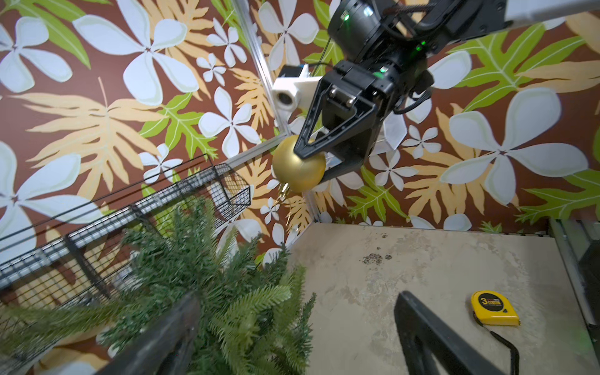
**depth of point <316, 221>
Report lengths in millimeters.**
roughly 1012mm

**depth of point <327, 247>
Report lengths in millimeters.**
roughly 753mm

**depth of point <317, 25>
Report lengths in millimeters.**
roughly 645mm

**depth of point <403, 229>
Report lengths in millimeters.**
roughly 687mm

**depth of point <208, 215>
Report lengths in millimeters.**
roughly 275mm

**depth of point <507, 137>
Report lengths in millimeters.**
roughly 491mm

